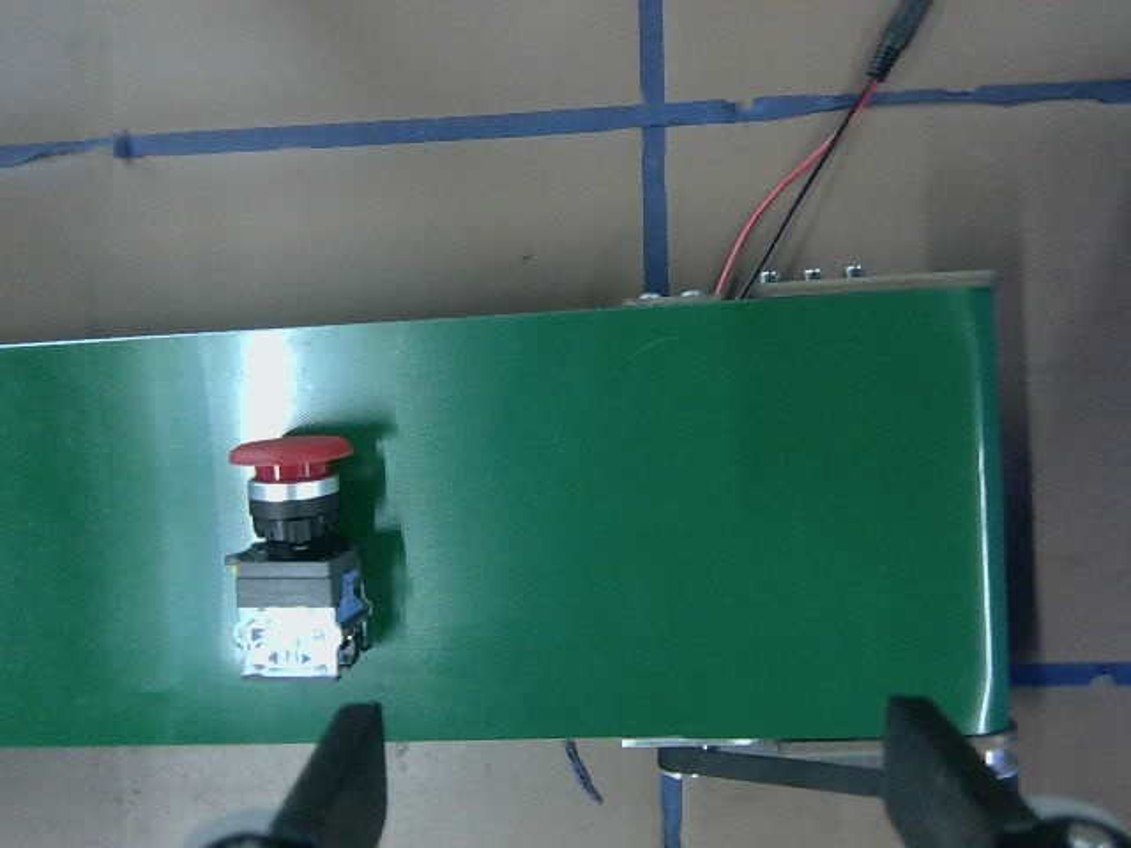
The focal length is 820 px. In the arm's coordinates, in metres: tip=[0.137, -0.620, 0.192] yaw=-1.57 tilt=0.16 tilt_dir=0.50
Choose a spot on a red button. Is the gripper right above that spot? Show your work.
Red button: at (292, 458)
Spot straight below the gripper: (633, 599)
Gap right in the picture ≈ -0.113 m
Gap up in the picture ≈ 0.053 m
Picture right, in the arm's axes = (cos(yaw), sin(yaw)) = (cos(-1.57), sin(-1.57)) = (0.001, -1.000)
Picture up, in the arm's axes = (-sin(yaw), cos(yaw)) = (1.000, 0.001)
Move = gap right × picture right + gap up × picture up = -0.113 × (0.001, -1.000) + 0.053 × (1.000, 0.001) = (0.053, 0.113) m
Target = tip + move = (0.137, -0.620) + (0.053, 0.113) = (0.190, -0.507) m
Length of the move = √(0.053² + 0.113²) = 0.125 m
Lined up (within 0.02 m)? 0.125 ≥ 0.02, so no
